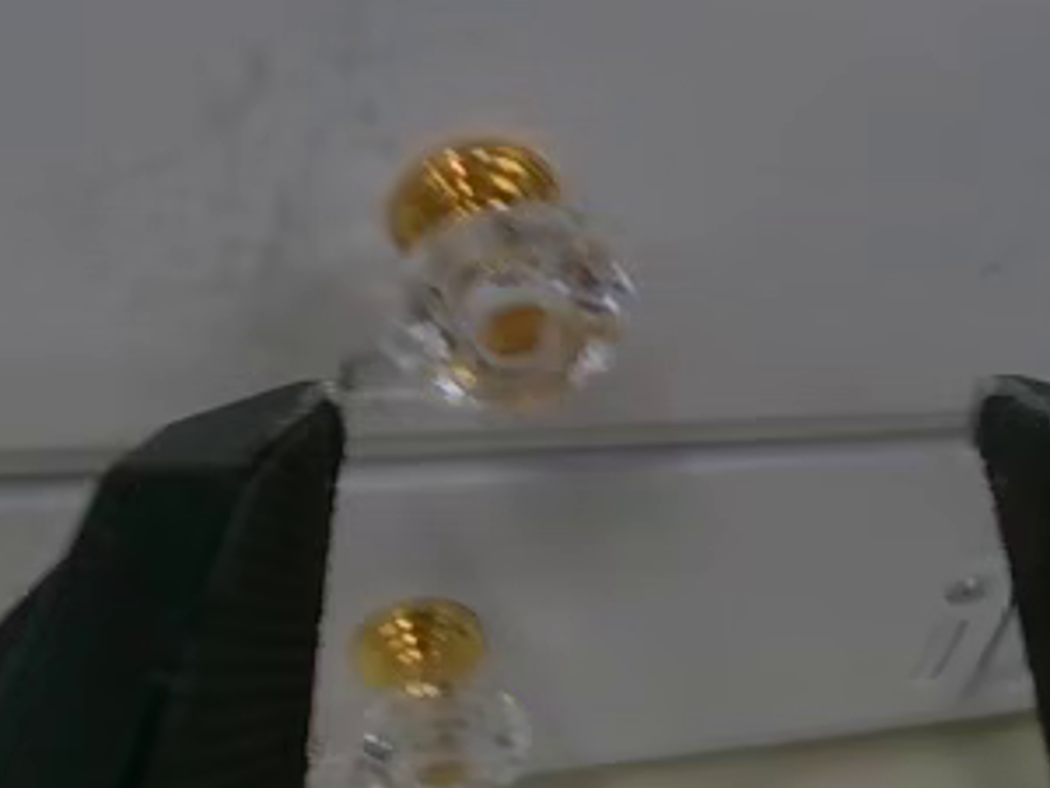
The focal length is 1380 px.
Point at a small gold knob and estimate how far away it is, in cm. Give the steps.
Pixel: (474, 176)
Opposite edges: (390, 210), (543, 160)
Apparent size = √((543 − 390)² + (210 − 160)²) = 161 px
True size ≈ 1.3 cm
Depth = focal length × true size ÷ apparent size = 1380 × 1.3 ÷ 161 = 11.1 cm
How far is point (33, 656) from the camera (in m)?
0.06
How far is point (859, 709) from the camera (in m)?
0.17
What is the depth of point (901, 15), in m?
0.11
